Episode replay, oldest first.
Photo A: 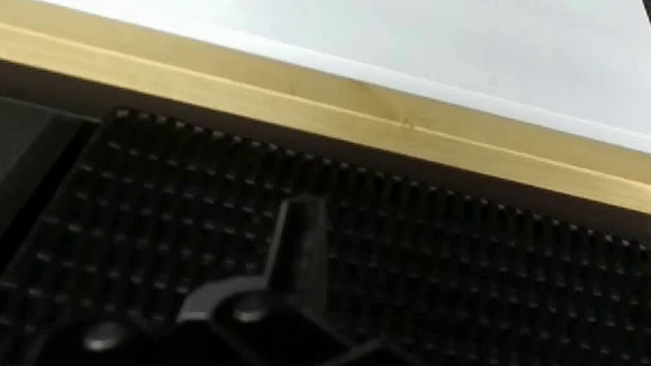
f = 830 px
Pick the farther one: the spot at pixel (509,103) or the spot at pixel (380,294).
the spot at pixel (509,103)

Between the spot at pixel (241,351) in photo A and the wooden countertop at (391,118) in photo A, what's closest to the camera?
the spot at pixel (241,351) in photo A

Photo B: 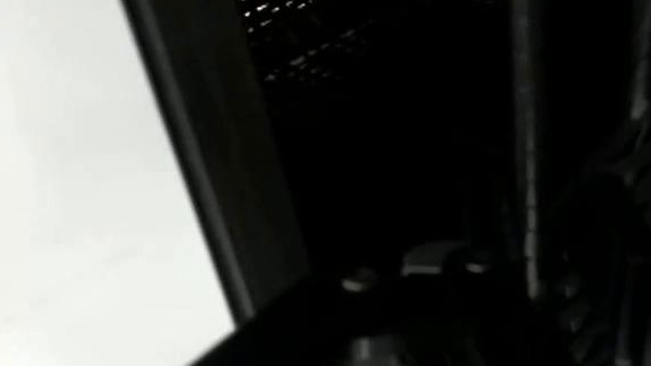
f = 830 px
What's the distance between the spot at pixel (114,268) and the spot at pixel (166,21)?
0.044 metres

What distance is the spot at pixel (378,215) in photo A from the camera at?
0.439 metres

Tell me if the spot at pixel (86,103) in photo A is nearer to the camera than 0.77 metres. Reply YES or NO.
YES

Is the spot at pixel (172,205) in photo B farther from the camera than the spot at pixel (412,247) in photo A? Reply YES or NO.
NO

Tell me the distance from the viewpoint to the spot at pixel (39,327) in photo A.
0.351 metres

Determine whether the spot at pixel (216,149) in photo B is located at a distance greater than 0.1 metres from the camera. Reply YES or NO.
YES

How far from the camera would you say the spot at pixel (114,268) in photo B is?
0.147 metres

